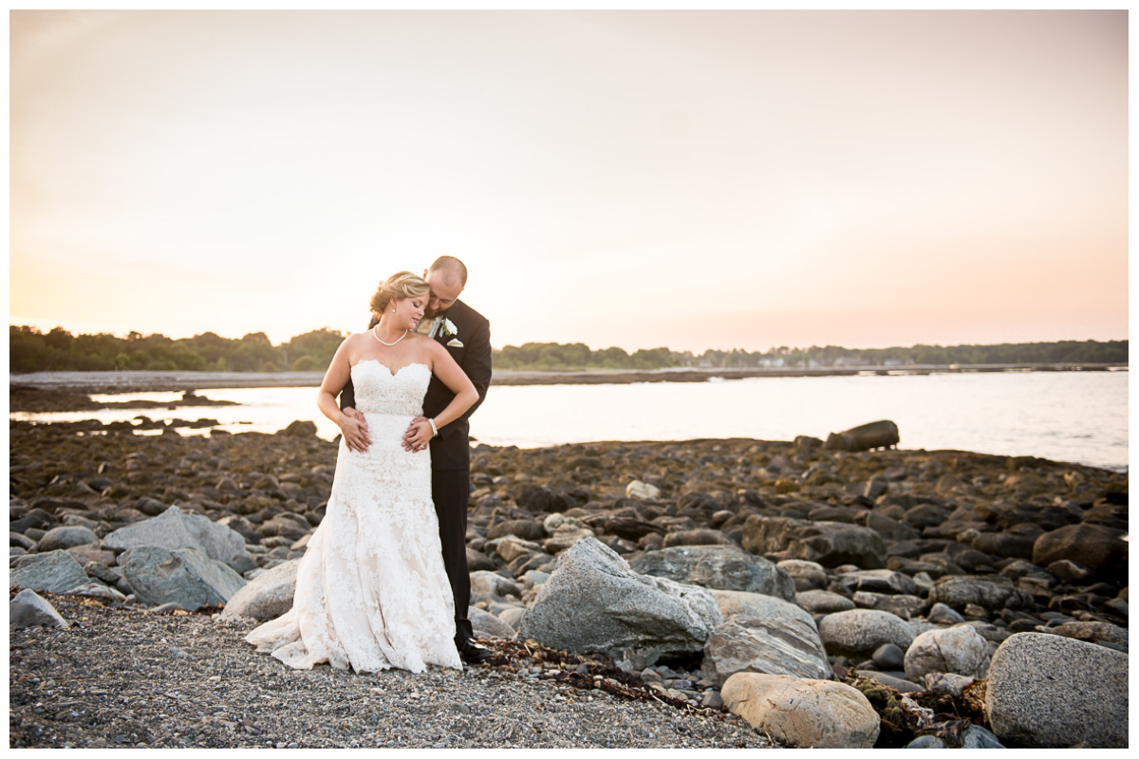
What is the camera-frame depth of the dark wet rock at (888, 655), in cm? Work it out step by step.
Edge pixels: (871, 657), (904, 657)
Actual size across the line of sight ≈ 31.3 cm
Apparent size = 904 − 871 = 33 px
Focal length ≈ 750 px
Distance = focal length × actual size / apparent size = 750 × 31.3 / 33 = 711.4 cm
